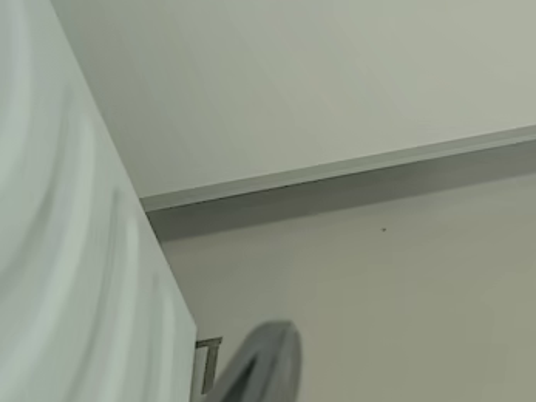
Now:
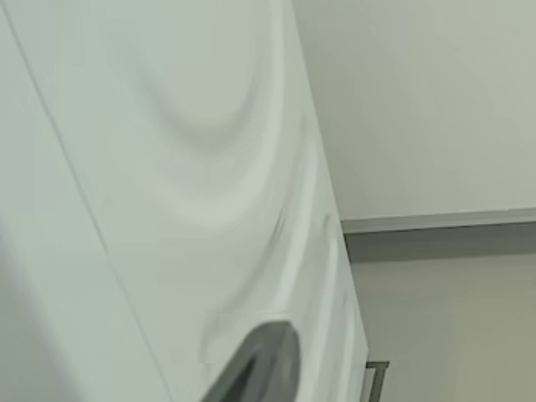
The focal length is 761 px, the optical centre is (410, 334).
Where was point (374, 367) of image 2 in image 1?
[205, 345]
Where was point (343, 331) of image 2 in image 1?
[158, 314]
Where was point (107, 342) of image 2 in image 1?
out of view
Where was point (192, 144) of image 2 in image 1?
out of view
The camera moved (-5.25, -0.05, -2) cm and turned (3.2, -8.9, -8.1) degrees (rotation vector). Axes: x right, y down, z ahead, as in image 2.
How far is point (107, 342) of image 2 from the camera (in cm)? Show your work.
Match in image 1: out of view, so can't triangulate
Depth by eye ≈ 31.0 cm
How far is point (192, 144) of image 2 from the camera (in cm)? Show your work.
Match in image 1: out of view, so can't triangulate
Depth by eye ≈ 41.0 cm
